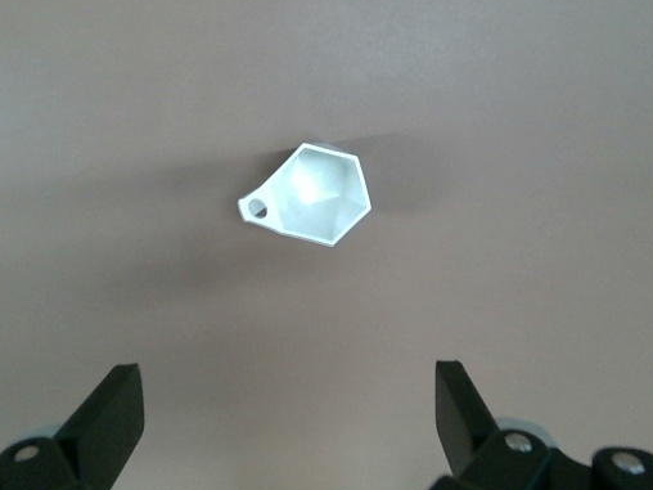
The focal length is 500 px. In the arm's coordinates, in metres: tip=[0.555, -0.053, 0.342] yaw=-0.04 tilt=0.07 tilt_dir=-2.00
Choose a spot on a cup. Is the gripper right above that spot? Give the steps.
Cup: pixel (316, 196)
Spot straight below the gripper: (315, 192)
Offset right in the picture ~ 0.001 m
Offset up in the picture ~ -0.003 m
Picture right, in the arm's axes = (cos(yaw), sin(yaw)) = (cos(-0.04), sin(-0.04)) = (0.999, -0.040)
Picture up, in the arm's axes = (-sin(yaw), cos(yaw)) = (0.040, 0.999)
Move = offset right * picture right + offset up * picture up = 0.001 * (0.999, -0.040) + (-0.003) * (0.040, 0.999) = (0.001, -0.003) m
New position = tip + move = (0.555, -0.053) + (0.001, -0.003) = (0.556, -0.056) m
Length of the move = sqrt(0.001**2 + (-0.003)**2) = 0.003 m
Lined up (within 0.02 m)? 0.003 < 0.02, so yes
